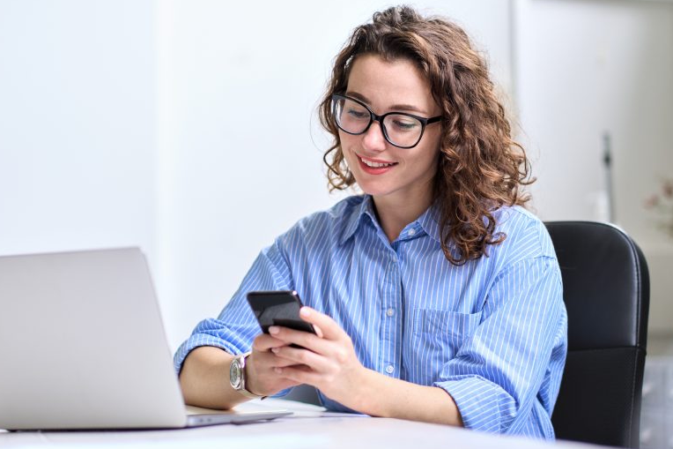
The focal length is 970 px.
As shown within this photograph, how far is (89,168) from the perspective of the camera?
3.25 metres

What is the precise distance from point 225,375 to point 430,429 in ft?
1.40

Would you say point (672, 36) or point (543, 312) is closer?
point (543, 312)

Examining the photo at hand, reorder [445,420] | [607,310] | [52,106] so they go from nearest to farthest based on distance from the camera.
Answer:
[445,420]
[607,310]
[52,106]

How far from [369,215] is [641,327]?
0.46 m

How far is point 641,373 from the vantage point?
144cm

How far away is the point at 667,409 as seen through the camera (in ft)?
8.52

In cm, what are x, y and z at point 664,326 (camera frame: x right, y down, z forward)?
(139, 43, 416)

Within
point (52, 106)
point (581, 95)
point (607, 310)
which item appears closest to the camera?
point (607, 310)

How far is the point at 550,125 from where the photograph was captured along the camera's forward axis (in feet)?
13.5

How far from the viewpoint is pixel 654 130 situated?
14.0 feet

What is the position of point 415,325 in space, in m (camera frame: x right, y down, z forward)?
(0.12, 0.15, 1.49)

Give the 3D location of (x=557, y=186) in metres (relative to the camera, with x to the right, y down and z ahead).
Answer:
(0.93, -0.16, 4.12)

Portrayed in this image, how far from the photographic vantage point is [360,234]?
5.37ft

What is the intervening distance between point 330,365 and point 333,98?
0.60 metres

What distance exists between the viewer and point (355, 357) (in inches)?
47.3

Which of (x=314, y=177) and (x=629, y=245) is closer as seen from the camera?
(x=629, y=245)

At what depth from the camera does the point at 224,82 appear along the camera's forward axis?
144 inches

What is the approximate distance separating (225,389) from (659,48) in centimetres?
344

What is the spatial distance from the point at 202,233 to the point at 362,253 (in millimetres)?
2049

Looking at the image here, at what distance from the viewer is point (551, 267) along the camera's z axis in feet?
4.79

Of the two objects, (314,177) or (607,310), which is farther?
(314,177)

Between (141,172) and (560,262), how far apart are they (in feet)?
6.61
